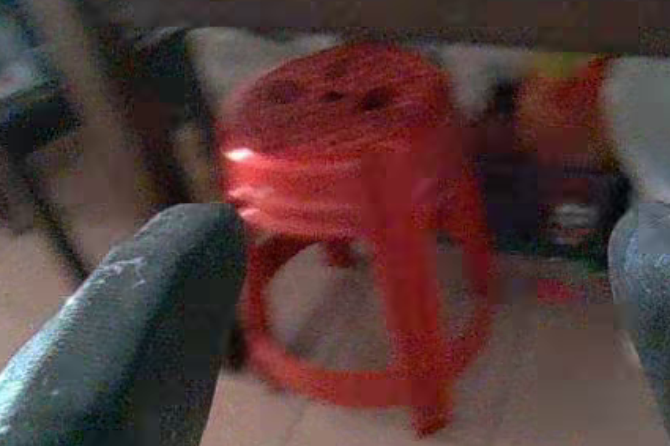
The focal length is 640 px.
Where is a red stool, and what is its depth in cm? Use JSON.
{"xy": [342, 144], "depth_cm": 67.7}
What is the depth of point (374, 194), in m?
0.68
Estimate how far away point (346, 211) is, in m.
0.70
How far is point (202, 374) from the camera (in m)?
0.08
